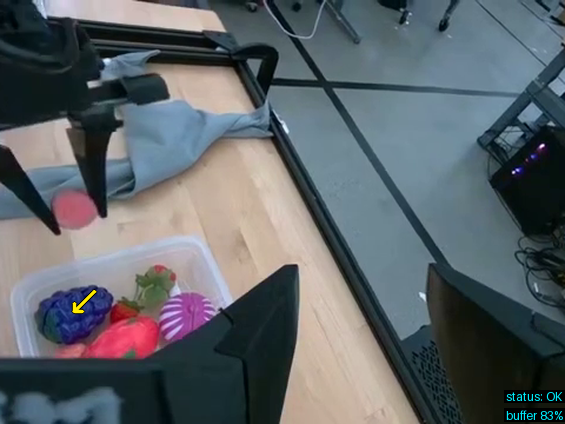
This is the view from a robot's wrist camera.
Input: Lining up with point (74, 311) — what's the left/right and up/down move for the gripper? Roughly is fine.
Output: 23 cm left, 14 cm down
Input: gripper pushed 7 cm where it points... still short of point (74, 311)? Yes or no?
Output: yes
